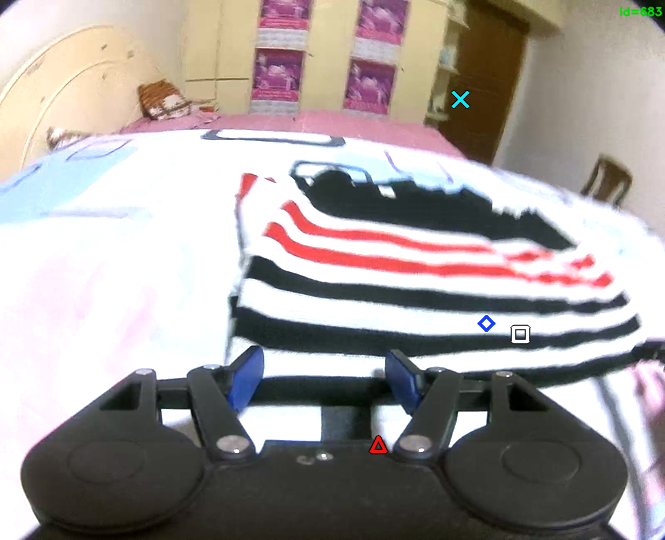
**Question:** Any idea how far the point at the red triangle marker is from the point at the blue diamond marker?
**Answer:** Roughly 17.3 centimetres.

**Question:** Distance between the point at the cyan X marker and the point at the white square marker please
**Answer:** My estimate is 330.1 centimetres.

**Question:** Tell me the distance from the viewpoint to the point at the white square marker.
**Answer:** About 19.9 centimetres from the camera.

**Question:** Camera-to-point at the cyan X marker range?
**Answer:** I'd say 257.3 centimetres.

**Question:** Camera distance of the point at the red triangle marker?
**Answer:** 6.2 centimetres.

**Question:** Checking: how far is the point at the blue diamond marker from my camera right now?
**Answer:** It's about 20.1 centimetres away.

